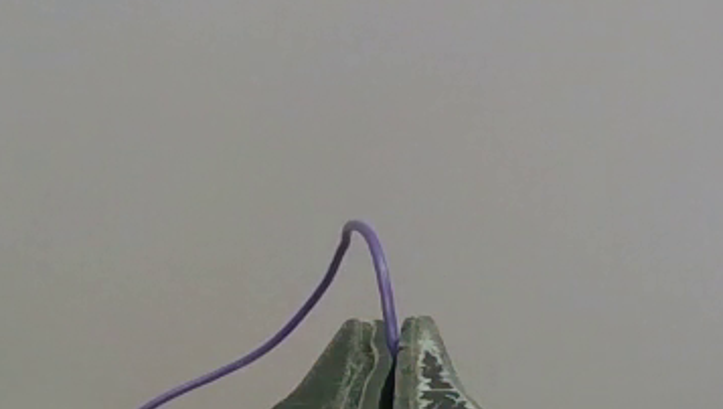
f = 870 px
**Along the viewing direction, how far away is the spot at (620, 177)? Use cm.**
approximately 68.9 centimetres

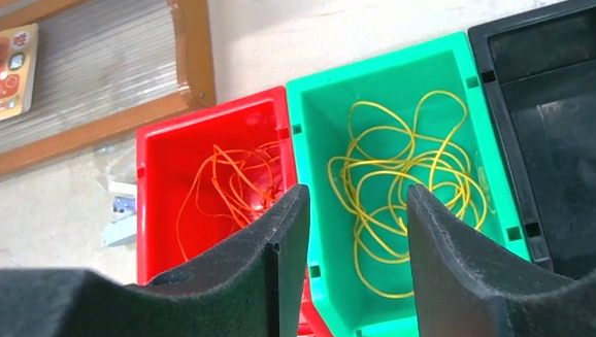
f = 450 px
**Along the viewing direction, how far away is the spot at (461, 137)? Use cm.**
approximately 31.6 centimetres

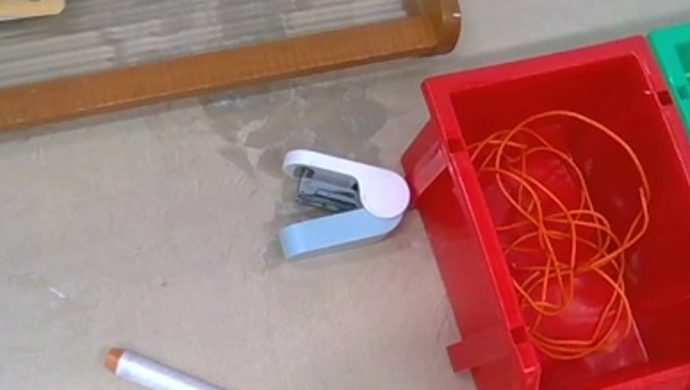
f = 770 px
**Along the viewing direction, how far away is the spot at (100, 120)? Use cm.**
approximately 40.5 centimetres

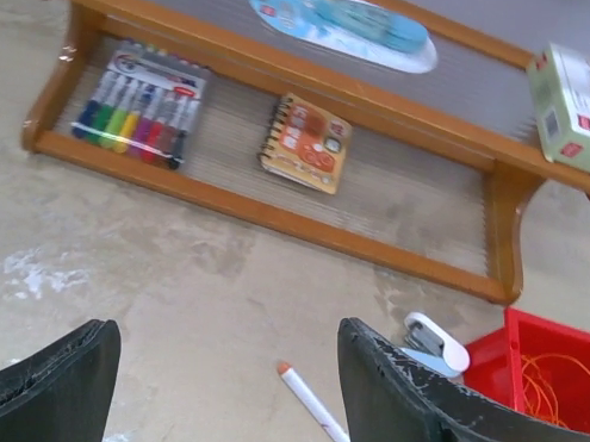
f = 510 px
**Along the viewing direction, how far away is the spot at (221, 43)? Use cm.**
approximately 37.5 centimetres

